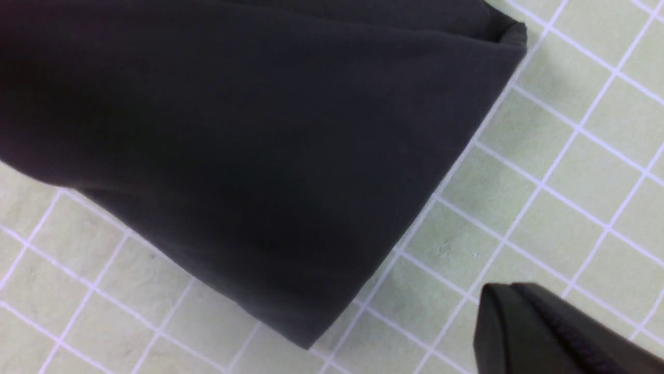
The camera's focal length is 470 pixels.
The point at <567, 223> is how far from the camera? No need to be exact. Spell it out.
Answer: Twenty-eight centimetres
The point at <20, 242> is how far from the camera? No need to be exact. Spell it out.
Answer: Twenty-eight centimetres
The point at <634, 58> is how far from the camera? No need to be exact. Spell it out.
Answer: Twenty-seven centimetres
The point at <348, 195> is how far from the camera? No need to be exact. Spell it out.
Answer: Twenty-seven centimetres
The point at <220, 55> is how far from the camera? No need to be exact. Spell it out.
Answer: Twenty-seven centimetres
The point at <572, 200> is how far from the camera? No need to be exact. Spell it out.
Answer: Twenty-eight centimetres
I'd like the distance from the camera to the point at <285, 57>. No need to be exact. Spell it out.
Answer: Twenty-six centimetres
